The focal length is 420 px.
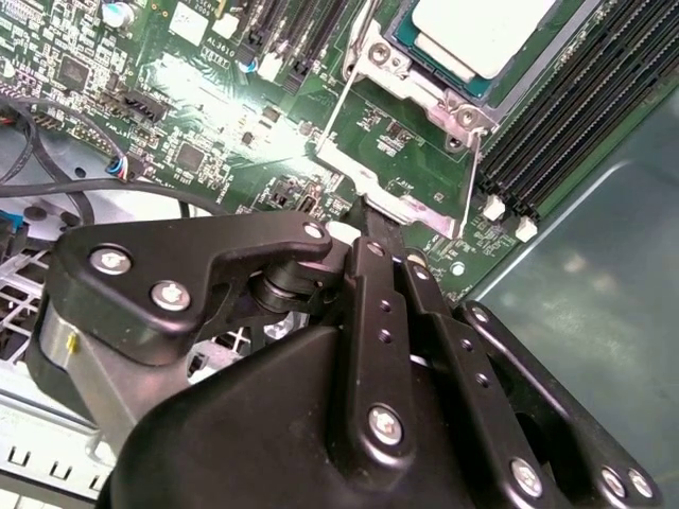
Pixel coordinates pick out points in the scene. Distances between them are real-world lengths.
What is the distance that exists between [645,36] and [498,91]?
59mm

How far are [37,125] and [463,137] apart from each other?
7.97 inches

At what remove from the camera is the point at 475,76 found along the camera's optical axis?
17.2 centimetres

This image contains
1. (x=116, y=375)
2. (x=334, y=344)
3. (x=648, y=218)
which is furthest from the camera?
(x=648, y=218)

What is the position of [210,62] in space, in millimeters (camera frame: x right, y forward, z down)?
(-55, 179, -81)

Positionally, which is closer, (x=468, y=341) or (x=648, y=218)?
(x=468, y=341)

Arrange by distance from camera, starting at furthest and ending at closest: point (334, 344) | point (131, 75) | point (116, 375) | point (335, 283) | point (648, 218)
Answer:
1. point (131, 75)
2. point (648, 218)
3. point (335, 283)
4. point (334, 344)
5. point (116, 375)

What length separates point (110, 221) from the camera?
237 millimetres

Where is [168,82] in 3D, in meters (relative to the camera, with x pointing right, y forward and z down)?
(-0.075, 0.184, -0.074)

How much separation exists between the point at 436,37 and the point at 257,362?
0.482ft

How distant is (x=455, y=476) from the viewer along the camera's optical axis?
0.072 metres

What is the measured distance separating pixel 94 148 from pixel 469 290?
0.207 meters

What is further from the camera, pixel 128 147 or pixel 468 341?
pixel 128 147

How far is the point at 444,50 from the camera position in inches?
6.57

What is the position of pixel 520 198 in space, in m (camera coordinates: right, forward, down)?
(0.087, 0.201, -0.025)

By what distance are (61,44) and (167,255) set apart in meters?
0.156

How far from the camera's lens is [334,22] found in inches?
6.62

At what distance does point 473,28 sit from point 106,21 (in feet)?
0.489

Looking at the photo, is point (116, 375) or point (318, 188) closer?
point (116, 375)

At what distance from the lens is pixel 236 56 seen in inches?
6.99

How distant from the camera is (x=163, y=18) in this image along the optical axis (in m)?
0.171

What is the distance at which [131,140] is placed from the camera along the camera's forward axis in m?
0.198

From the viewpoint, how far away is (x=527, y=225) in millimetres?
195
